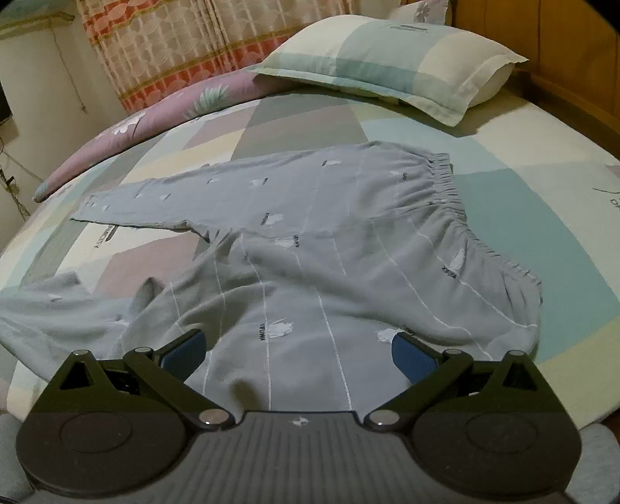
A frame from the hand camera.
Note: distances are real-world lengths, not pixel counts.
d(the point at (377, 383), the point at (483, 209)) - 214 mm
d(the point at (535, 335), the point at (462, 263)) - 87 mm
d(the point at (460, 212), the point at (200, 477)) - 291 mm
